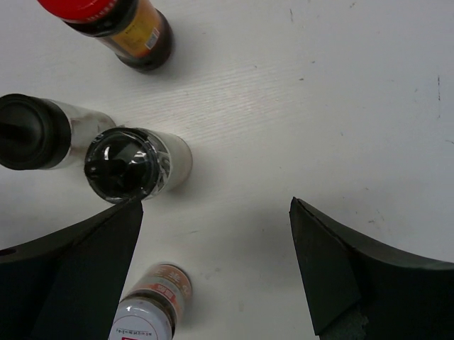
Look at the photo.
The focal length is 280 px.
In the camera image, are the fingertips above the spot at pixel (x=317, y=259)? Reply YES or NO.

YES.

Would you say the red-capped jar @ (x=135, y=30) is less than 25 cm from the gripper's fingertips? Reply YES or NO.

YES.

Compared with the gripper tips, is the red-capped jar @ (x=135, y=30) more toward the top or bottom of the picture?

Top.

